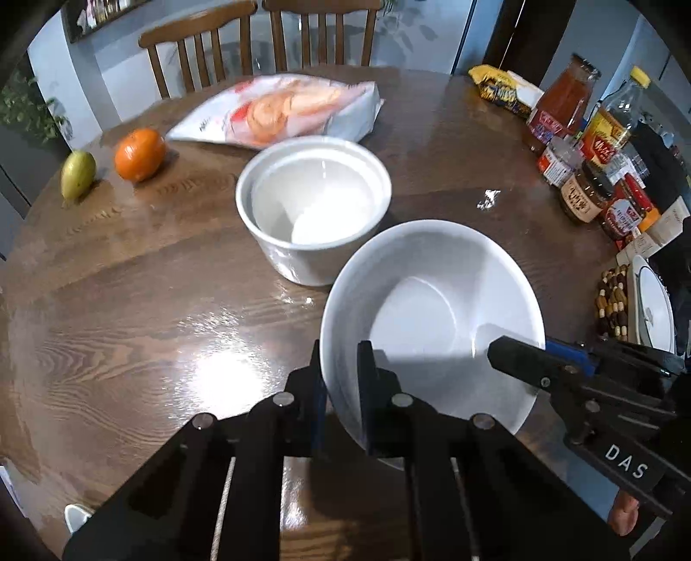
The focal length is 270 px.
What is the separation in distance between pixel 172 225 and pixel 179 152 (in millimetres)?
118

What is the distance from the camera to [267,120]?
0.19 metres

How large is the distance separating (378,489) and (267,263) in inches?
6.74

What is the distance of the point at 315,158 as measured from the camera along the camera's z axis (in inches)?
6.17

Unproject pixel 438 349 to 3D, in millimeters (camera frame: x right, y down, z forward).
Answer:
(55, 40, 149)

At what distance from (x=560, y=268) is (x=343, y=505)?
28.1 centimetres

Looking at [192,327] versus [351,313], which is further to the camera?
[192,327]

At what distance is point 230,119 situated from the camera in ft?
0.67

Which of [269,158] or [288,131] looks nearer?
[269,158]

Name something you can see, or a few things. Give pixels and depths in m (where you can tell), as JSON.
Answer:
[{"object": "food bag", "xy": [281, 108], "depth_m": 0.186}, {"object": "shallow white bowl", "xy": [432, 311], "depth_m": 0.153}, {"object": "pear", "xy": [77, 173]}, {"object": "patterned plate", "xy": [651, 311]}, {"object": "deeper white bowl", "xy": [315, 215], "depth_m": 0.178}, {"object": "round wooden table", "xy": [129, 302], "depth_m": 0.161}]

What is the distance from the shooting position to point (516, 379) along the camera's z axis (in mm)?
113

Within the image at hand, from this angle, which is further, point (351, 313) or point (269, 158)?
point (269, 158)

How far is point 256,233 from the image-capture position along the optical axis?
120mm

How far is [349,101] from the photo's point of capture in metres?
0.18

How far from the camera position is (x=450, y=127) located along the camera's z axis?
28.4 cm

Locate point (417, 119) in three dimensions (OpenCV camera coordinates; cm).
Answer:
(9.0, -20.9, 28.4)

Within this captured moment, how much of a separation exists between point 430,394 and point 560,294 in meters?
0.17

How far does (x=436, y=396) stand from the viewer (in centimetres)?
13.8
